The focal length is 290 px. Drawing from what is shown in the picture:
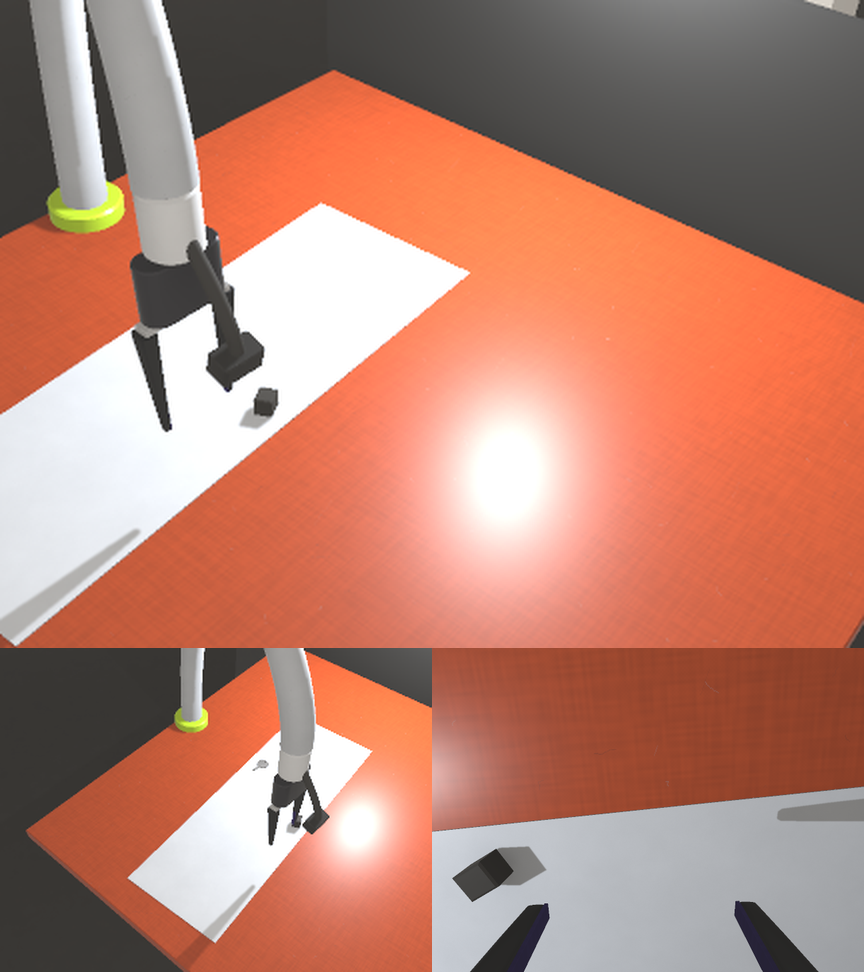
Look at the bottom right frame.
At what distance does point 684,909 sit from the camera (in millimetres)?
201

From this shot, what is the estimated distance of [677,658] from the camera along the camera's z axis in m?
0.161

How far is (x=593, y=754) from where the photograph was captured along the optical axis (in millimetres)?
175

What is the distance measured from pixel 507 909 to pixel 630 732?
0.150 meters

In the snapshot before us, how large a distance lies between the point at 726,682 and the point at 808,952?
196 millimetres

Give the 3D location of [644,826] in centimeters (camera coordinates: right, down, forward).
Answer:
(-0.2, 1.1, 18.6)

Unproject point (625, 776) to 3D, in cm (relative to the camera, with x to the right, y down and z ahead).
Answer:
(-1.4, -2.1, 17.8)

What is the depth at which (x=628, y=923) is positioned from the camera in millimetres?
204

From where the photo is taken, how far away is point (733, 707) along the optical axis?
0.168 m

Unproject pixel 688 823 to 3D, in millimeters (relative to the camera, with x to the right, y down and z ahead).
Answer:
(26, 9, 185)

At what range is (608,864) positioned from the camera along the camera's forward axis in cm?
19.3

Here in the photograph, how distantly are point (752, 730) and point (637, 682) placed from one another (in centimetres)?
7.4

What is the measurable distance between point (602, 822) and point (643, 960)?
110 millimetres

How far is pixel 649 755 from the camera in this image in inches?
6.90

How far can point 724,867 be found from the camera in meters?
0.193

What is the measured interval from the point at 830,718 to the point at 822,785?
0.131ft

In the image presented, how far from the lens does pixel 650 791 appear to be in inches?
7.13

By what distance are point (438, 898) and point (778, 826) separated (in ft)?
0.774

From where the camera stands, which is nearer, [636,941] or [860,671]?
[860,671]
